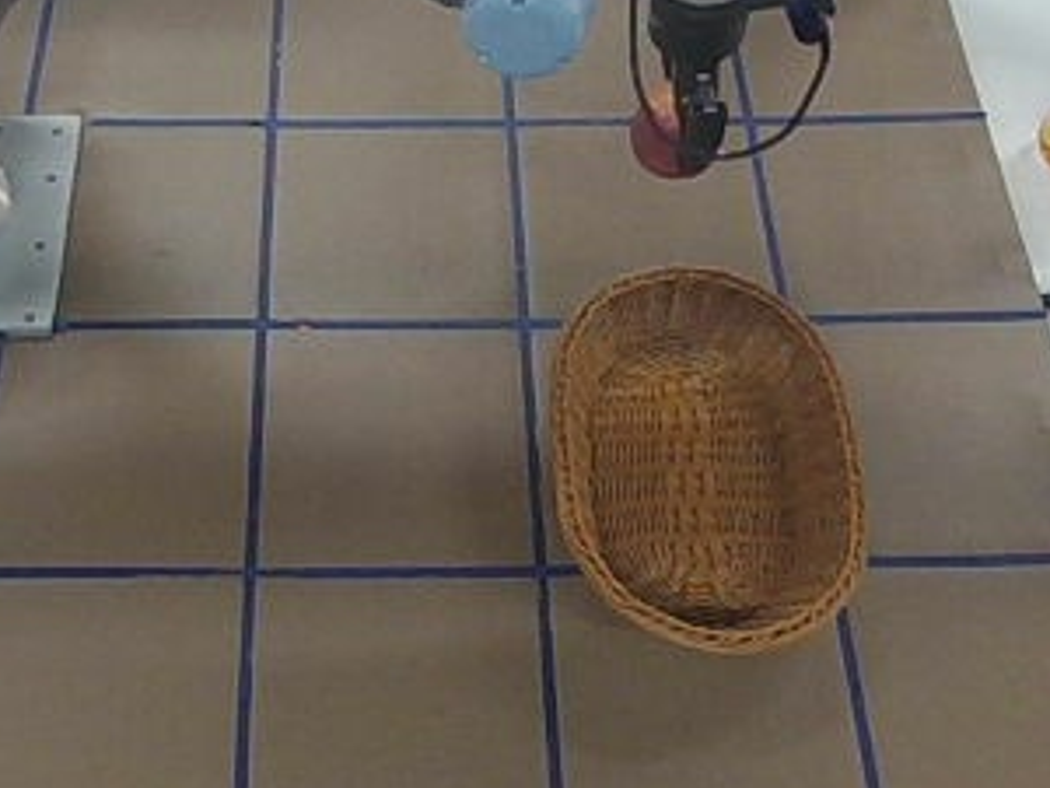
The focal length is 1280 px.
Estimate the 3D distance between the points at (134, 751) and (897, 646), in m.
0.610
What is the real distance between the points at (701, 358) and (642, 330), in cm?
5.8
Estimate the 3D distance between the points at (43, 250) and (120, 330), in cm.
11.6
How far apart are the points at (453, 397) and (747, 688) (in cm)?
34.8
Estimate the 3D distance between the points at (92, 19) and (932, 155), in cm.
87.6
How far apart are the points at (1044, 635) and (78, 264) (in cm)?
89.9
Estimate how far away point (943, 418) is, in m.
1.131
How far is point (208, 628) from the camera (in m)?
1.041
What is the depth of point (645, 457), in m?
1.093
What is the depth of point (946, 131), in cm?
129.3
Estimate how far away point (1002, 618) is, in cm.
103.7
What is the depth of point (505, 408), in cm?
114.0
